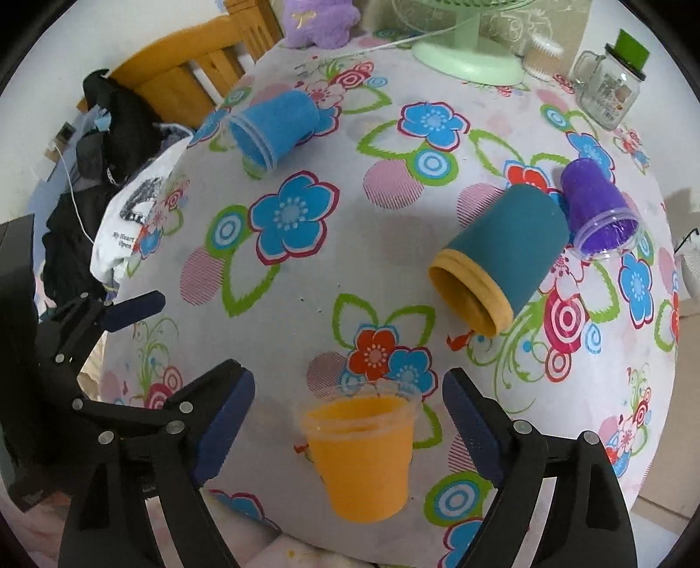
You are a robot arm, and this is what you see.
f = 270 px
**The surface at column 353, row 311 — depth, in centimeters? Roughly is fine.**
About 20 centimeters from the camera.

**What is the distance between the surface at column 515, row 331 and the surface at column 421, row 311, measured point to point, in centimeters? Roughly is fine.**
Best guess: 8 centimeters.

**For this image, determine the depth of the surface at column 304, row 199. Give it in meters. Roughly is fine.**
Somewhere near 0.23 meters.

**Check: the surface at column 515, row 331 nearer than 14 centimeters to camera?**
No

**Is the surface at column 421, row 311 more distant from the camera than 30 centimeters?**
No

